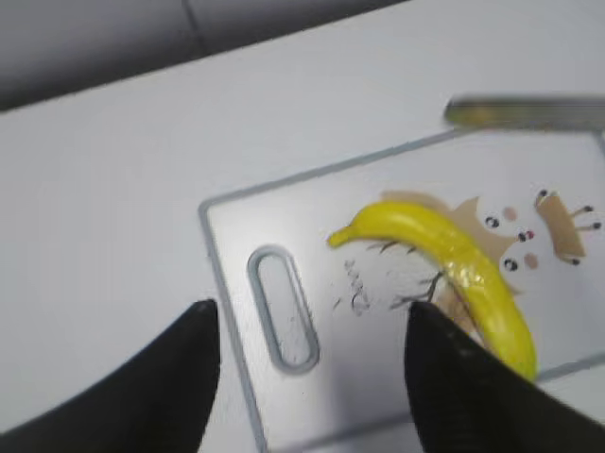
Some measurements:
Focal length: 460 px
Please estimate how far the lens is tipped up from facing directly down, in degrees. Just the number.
12
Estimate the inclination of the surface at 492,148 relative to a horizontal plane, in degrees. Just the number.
1
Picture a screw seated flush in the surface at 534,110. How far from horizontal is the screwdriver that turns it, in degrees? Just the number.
88
